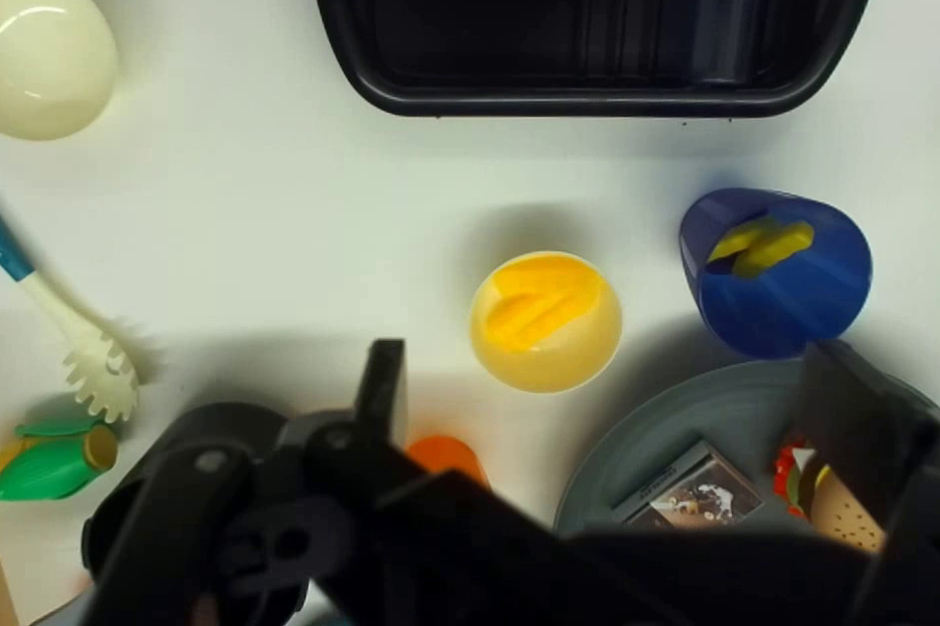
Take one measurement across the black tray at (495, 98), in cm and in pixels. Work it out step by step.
Real size ≈ 25.1 cm
Opposite edges: (319, 13), (863, 13)
Size in pixels = 863 - 319 = 544 px
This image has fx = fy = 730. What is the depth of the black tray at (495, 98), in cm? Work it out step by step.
Distance from the camera = focal length * real size / size in pixels = 730 * 25.1 / 544 = 33.7 cm
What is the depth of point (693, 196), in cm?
39.7
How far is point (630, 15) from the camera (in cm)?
36.4
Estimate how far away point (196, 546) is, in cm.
9.1
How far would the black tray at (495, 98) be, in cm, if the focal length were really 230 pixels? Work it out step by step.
Distance from the camera = focal length * real size / size in pixels = 230 * 25.1 / 544 = 10.6 cm
